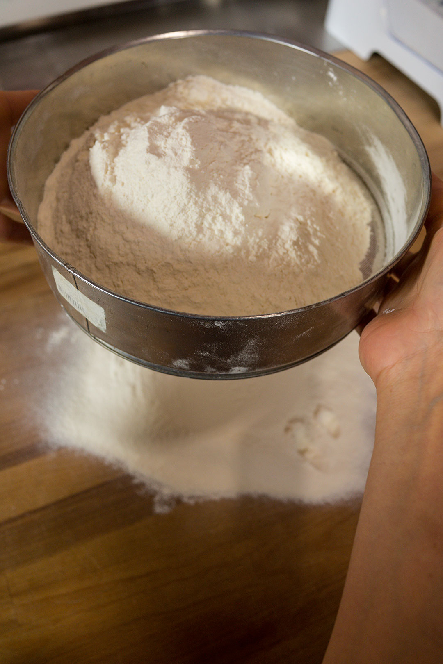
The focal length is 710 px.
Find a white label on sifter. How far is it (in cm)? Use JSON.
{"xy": [80, 301], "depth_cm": 32.3}
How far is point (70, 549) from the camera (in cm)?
35.9
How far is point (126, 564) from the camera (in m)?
0.36
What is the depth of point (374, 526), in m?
0.30
